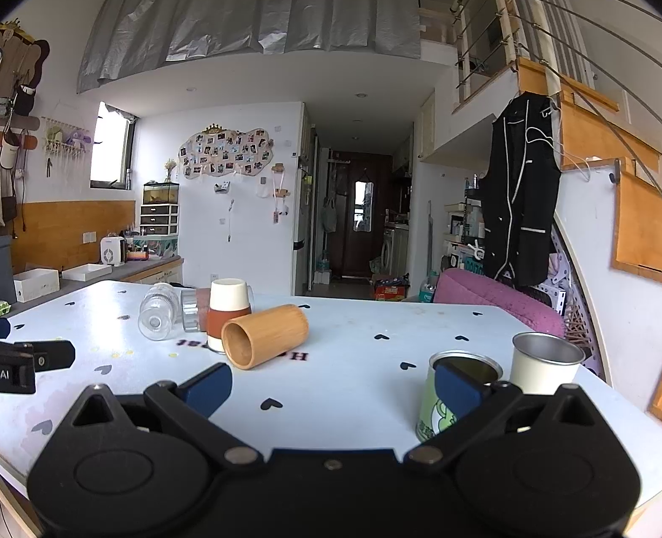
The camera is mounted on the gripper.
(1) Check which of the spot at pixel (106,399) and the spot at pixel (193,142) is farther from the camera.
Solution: the spot at pixel (193,142)
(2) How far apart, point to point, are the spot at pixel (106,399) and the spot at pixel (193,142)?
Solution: 293cm
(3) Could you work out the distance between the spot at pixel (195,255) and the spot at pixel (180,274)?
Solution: 23cm
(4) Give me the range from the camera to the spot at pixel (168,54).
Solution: 141cm
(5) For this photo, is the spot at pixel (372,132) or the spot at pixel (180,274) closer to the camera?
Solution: the spot at pixel (180,274)
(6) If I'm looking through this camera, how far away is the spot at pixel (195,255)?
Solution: 264cm
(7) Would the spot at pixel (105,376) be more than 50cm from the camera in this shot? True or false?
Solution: false
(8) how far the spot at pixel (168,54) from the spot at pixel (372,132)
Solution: 233cm
